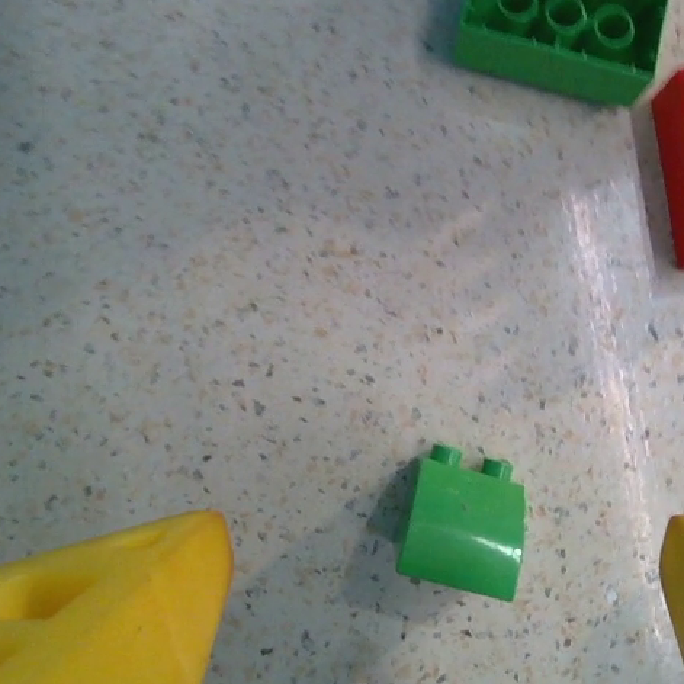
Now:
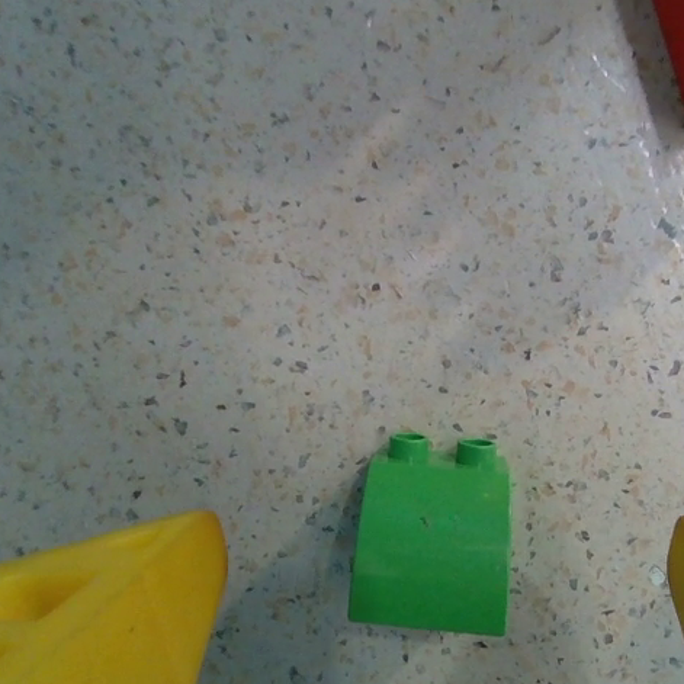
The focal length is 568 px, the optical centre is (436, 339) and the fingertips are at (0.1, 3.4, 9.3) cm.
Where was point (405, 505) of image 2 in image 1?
[450, 493]
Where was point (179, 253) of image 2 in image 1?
[292, 272]
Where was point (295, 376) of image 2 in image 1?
[362, 386]
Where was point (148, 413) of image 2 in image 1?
[234, 392]
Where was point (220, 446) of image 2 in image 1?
[287, 430]
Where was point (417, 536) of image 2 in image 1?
[457, 518]
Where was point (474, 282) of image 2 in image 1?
[512, 342]
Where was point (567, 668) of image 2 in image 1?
[531, 663]
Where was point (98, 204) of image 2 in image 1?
[235, 221]
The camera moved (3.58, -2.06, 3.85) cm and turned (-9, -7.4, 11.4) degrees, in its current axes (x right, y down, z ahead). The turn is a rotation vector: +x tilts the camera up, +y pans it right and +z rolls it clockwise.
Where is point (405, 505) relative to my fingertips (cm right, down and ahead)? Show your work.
Match in image 1: (450, 493)
Lens distortion: small
With the camera's turn undone = (450, 493) rotated by (9, 7.4, -11.4) degrees = (543, 389)
Parallax in x = 543 - 405 = 138 px
Pixels from centre = 543 - 436 = 107 px
Depth = (focal length · move right - pixels from centre · move ahead) / parallax = (568 · 3.58 - 107 · 3.85) / 138 = (2033.44 - 411.95) / 138 = 1621.49 / 138 = 11.7 cm
Right of the camera = (x - centre x) · depth / focal length = (405 - 436) · 11.7 / 568 = -0.6 cm
Down from the camera = (y - centre y) · depth / focal length = (505 - 339) · 11.7 / 568 = 3.4 cm
From the fingertips = (right, down, depth) - fingertips = (-0.6, 3.4, 11.7) - (0.1, 3.4, 9.3) = (-0.7, 0.0, 2.4) cm
Would closing now pinch that exact spot? no
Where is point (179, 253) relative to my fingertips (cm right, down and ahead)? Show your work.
Match in image 1: (292, 272)
Lens distortion: small
With the camera's turn undone = (292, 272) rotated by (9, 7.4, -11.4) degrees = (346, 206)
Parallax in x = 346 - 179 = 167 px
Pixels from centre = 346 - 436 = -90 px
Depth = (focal length · move right - pixels from centre · move ahead) / parallax = (568 · 3.58 - (-90) · 3.85) / 167 = (2033.44 - (-346.5)) / 167 = 2379.94 / 167 = 14.3 cm
Right of the camera = (x - centre x) · depth / focal length = (179 - 436) · 14.3 / 568 = -6.5 cm
Down from the camera = (y - centre y) · depth / focal length = (253 - 339) · 14.3 / 568 = -2.2 cm
From the fingertips = (right, down, depth) - fingertips = (-6.5, -2.2, 14.3) - (0.1, 3.4, 9.3) = (-6.6, -5.6, 5.0) cm
Would closing now pinch that exact spot? no
